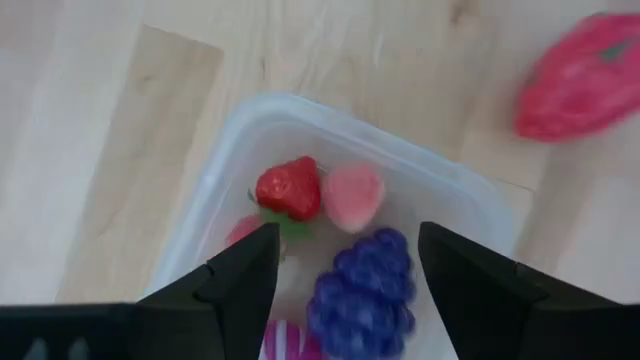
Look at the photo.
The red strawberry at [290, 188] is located 5.0cm from the end effector's fingertips.
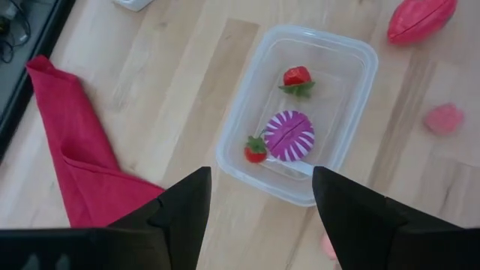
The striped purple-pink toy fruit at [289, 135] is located 14.6cm from the end effector's fingertips.
